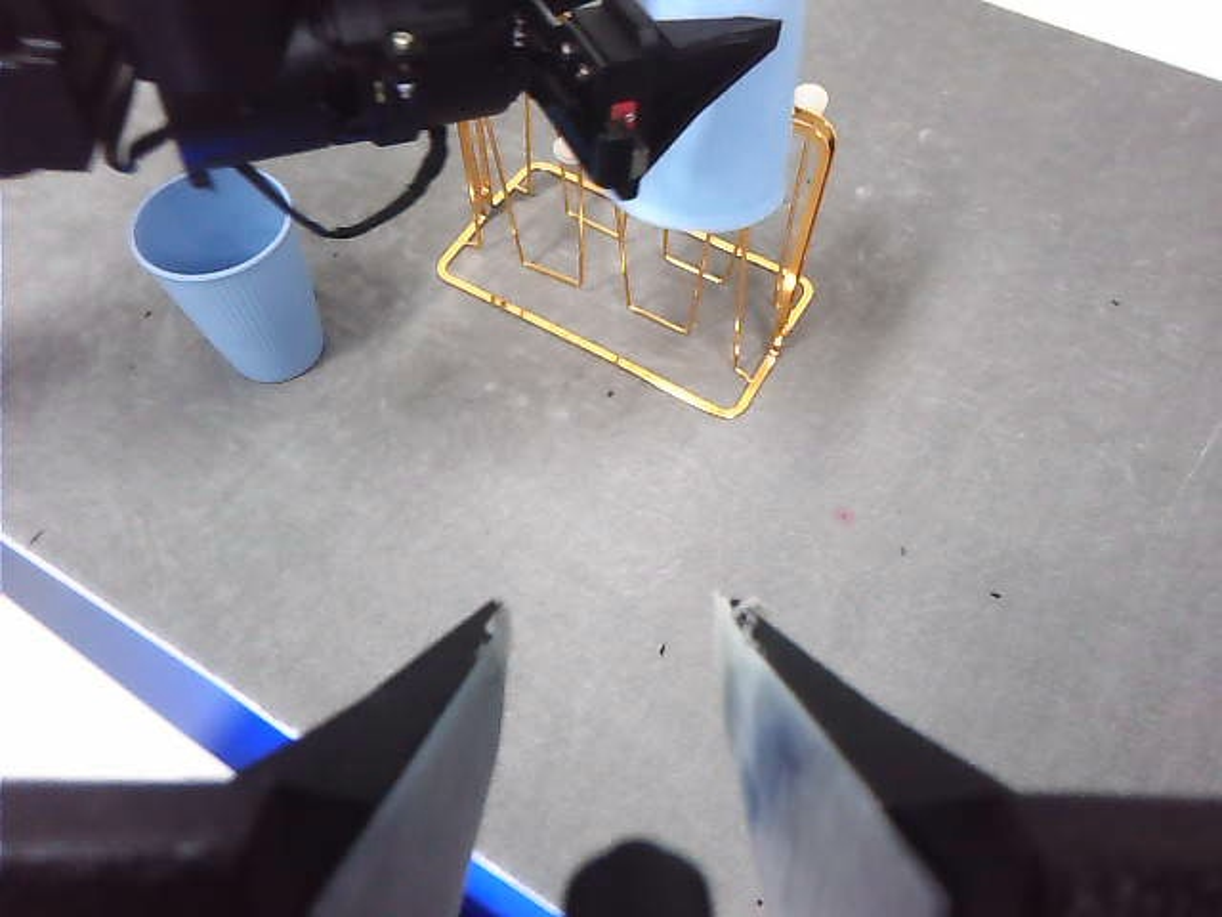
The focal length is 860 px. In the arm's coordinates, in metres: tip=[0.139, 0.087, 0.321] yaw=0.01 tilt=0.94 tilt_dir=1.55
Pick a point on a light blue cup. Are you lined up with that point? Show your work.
Light blue cup: at (218, 247)
Going straight down, the gripper lands at: (584, 878)
Error right in the picture ≈ -0.222 m
Error up in the picture ≈ 0.311 m
Picture right, in the arm's axes = (cos(yaw), sin(yaw)) = (cos(0.01), sin(0.01)) = (1.000, 0.010)
Picture up, in the arm's axes = (-sin(yaw), cos(yaw)) = (-0.010, 1.000)
Move = error right * picture right + error up * picture up = -0.222 * (1.000, 0.010) + 0.311 * (-0.010, 1.000) = (-0.225, 0.309) m
Goal = tip + move = (0.139, 0.087) + (-0.225, 0.309) = (-0.086, 0.396) m
Length of the move = sqrt((-0.225)^2 + 0.309^2) = 0.382 m
Lined up (within 0.02 m)? 0.382 >= 0.02, so no
